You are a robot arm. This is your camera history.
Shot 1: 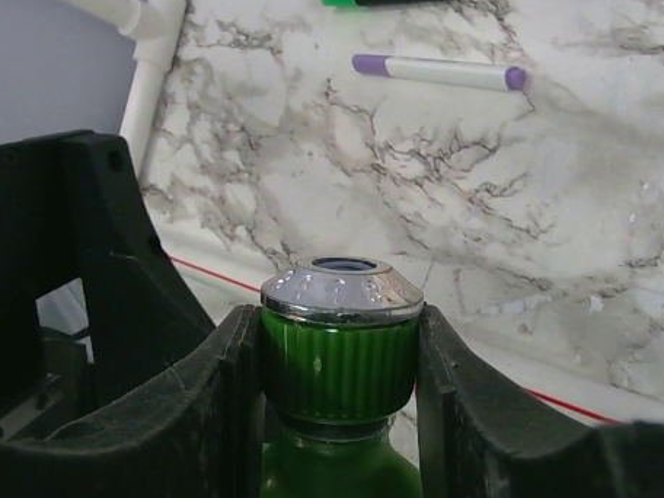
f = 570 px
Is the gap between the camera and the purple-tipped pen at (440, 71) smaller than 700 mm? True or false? True
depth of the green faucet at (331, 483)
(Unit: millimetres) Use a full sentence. The z-distance from the camera to the green faucet at (331, 483) is 116 mm.
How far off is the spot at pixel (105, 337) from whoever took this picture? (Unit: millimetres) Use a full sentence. Seen from the camera, the spot at pixel (105, 337) lies at a depth of 209 mm.
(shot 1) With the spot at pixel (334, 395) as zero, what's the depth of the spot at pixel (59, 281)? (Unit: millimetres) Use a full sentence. The depth gap between the spot at pixel (334, 395) and the farther spot at pixel (59, 281) is 85 mm.
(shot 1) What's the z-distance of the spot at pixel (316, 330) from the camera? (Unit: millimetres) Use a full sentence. The camera sees the spot at pixel (316, 330) at a depth of 121 mm.
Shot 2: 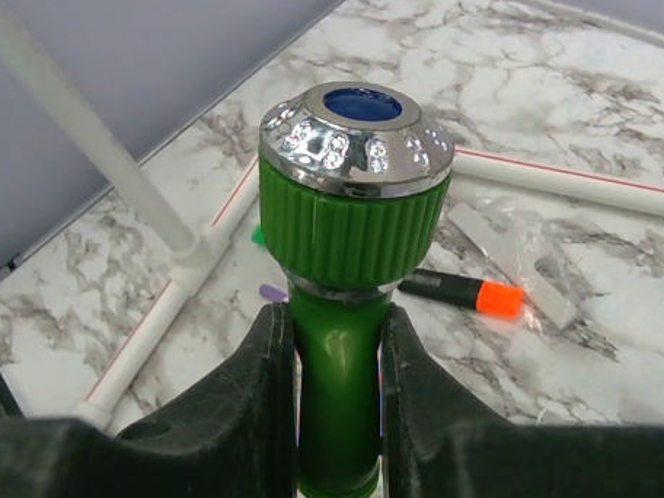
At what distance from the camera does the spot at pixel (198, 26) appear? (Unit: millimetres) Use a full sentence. The spot at pixel (198, 26) appears at a camera distance of 727 mm.
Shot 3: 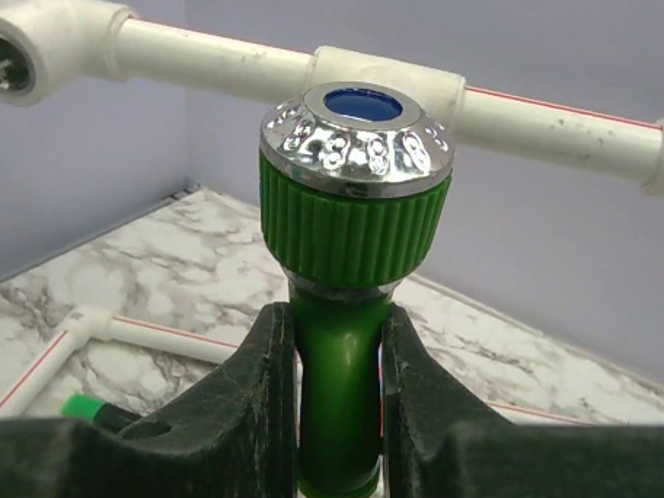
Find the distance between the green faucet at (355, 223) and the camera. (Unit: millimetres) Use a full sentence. The distance between the lens and the green faucet at (355, 223) is 103 mm.
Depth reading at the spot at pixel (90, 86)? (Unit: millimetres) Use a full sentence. Relative to the camera, the spot at pixel (90, 86) sits at a depth of 765 mm.
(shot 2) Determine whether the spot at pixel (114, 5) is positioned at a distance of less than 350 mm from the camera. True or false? False
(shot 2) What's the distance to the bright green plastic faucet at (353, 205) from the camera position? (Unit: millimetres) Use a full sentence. The bright green plastic faucet at (353, 205) is at a depth of 100 mm.
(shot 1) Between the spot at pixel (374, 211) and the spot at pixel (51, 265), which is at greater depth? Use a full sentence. Comparing the spot at pixel (51, 265) and the spot at pixel (374, 211), the more distant object is the spot at pixel (374, 211).
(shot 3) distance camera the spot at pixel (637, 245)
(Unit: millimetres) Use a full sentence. Looking through the camera, the spot at pixel (637, 245) is about 638 mm away.
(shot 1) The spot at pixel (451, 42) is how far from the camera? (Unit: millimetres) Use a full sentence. Seen from the camera, the spot at pixel (451, 42) lies at a depth of 339 mm.
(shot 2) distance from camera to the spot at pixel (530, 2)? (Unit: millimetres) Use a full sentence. As far as I can tell, the spot at pixel (530, 2) is 672 mm from the camera.
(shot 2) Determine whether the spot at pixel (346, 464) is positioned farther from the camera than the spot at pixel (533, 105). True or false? False
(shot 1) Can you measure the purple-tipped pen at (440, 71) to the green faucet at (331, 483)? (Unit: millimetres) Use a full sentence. A straight line from the purple-tipped pen at (440, 71) to the green faucet at (331, 483) would be 273 mm long.
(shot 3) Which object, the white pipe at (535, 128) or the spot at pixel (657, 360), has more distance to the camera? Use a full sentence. Of the two, the white pipe at (535, 128) and the spot at pixel (657, 360), the farther is the spot at pixel (657, 360).
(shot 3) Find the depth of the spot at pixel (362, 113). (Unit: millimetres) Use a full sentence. Seen from the camera, the spot at pixel (362, 113) lies at a depth of 112 mm.
